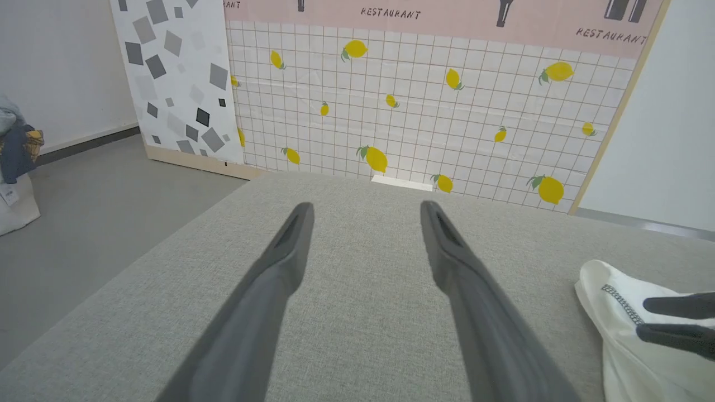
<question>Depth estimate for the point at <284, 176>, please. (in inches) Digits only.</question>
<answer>20.6</answer>
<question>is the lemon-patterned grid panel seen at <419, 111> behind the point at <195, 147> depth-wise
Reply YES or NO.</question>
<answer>NO</answer>
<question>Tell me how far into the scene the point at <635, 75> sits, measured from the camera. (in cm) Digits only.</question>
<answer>70.7</answer>
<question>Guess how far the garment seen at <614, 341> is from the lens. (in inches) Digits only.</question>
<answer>8.4</answer>
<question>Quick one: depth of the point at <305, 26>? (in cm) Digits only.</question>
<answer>88.7</answer>
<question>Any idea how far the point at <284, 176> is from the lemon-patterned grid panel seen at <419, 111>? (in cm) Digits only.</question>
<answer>57.3</answer>
